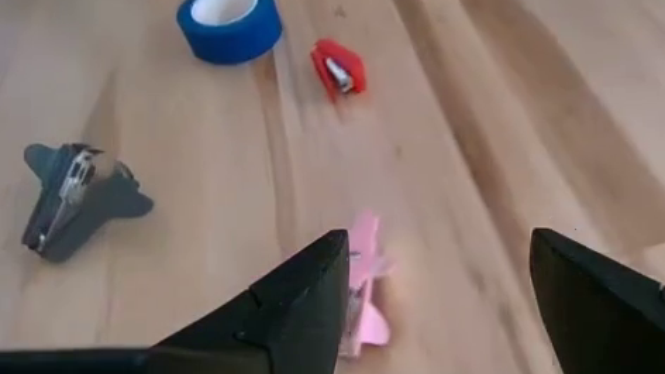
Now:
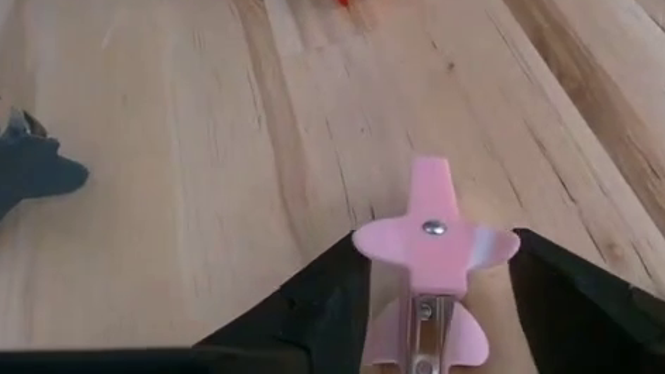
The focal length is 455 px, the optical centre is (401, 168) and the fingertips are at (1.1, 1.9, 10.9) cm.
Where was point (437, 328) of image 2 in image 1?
[358, 314]
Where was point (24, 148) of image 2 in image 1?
[118, 186]
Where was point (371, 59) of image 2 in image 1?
[347, 143]
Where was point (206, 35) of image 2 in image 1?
[238, 116]
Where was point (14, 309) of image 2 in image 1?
[100, 293]
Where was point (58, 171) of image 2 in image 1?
[134, 201]
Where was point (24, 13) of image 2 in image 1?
[114, 89]
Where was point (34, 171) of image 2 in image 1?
[119, 200]
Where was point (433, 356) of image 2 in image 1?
[355, 330]
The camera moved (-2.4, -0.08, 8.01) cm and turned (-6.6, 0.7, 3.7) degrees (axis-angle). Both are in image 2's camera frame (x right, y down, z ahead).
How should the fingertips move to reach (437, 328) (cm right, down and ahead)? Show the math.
Same point in image 1: (358, 314)
Lens distortion: small
Corrected for the turn = (358, 314) rotated by (6.6, -0.7, -3.7) degrees = (361, 261)
Shift in x = 361 − 437 = -76 px
Pixels from centre = 361 − 401 = -40 px
Depth = (focal length × move right − pixels from centre × move ahead) / shift = (455 × (-2.4) − (-40) × 8.01) / (-76) = (-1092 − (-320.4)) / (-76) = -771.6 / (-76) = 10.2 cm
Right of the camera = (x − centre x) × depth / focal length = (437 − 401) × 10.2 / 455 = 0.8 cm
Down from the camera = (y − centre y) × depth / focal length = (328 − 168) × 10.2 / 455 = 3.6 cm
Offset = (right, down, depth) − fingertips = (0.8, 3.6, 10.2) − (1.1, 1.9, 10.9) = (-0.3, 1.7, -0.7) cm
Between the fingers? maybe
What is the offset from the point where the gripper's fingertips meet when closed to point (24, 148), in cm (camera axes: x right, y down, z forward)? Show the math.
Same point in image 1: (118, 186)
Lens distortion: small
Corrected for the turn = (118, 186) rotated by (6.6, -0.7, -3.7) degrees = (110, 152)
Shift in x = 110 − 24 = 86 px
Pixels from centre = 110 − 401 = -291 px
Depth = (focal length × move right − pixels from centre × move ahead) / shift = (455 × (-2.4) − (-291) × 8.01) / 86 = (-1092 − (-2330.91)) / 86 = 1238.91 / 86 = 14.4 cm
Right of the camera ≈ -12.1 cm
Down from the camera ≈ -0.6 cm
Offset = (right, down, depth) − fingertips = (-12.1, -0.6, 14.4) − (1.1, 1.9, 10.9) = (-13.2, -2.5, 3.5) cm
Between the fingers? no
